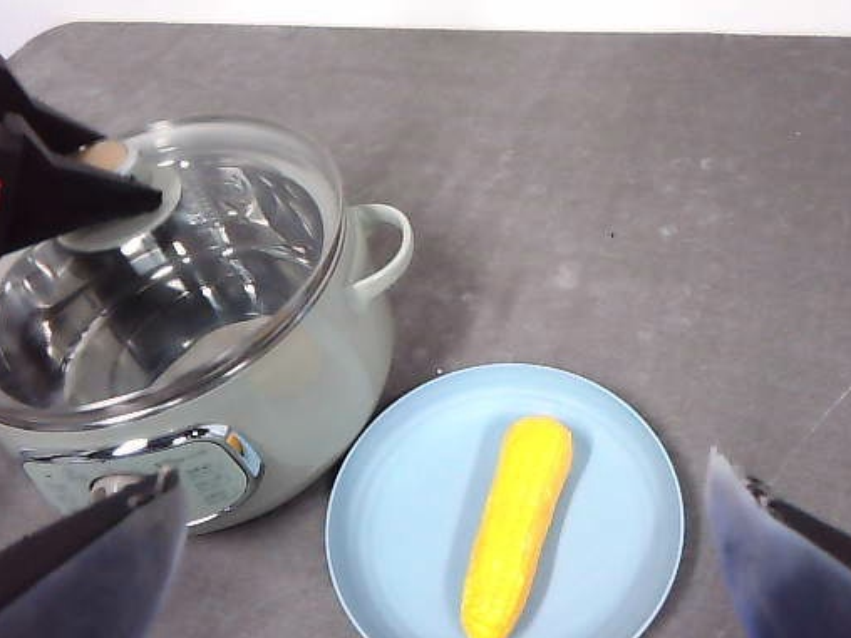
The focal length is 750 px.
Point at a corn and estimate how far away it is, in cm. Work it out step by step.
Pixel: (518, 528)
Edges: (479, 523), (545, 542)
Size in the image = √((545 - 479)² + (542 - 523)²) = 69 px
True size ≈ 3.7 cm
Depth = focal length · true size / size in the image = 750 · 3.7 / 69 = 40.2 cm
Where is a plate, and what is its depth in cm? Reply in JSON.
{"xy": [404, 563], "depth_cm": 43.1}
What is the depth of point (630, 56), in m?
0.724
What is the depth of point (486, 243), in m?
0.594
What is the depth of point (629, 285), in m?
0.543
